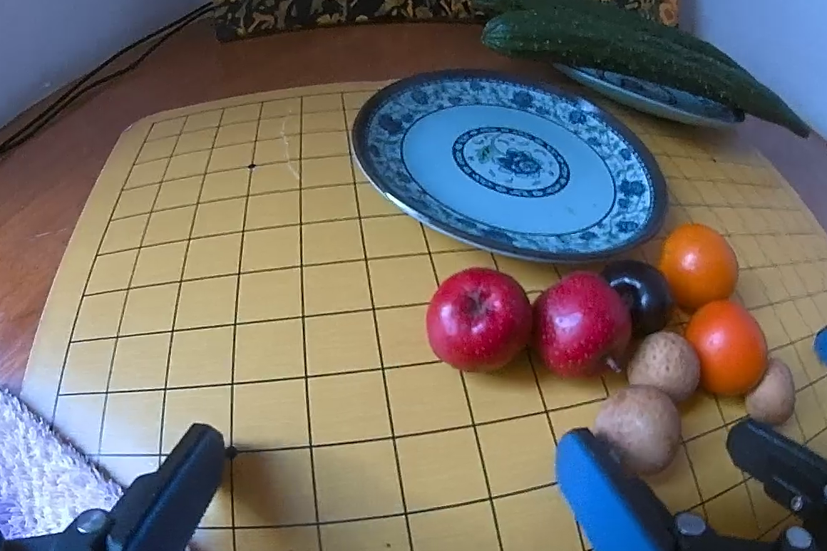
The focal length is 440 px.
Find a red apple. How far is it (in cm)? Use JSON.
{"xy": [478, 318], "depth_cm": 11.4}
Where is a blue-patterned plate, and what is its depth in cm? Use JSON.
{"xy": [514, 167], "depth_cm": 18.7}
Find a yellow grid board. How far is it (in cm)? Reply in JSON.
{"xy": [237, 283], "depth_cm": 15.2}
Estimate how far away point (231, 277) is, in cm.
15.4
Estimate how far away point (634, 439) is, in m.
0.10
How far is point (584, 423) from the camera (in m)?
0.12
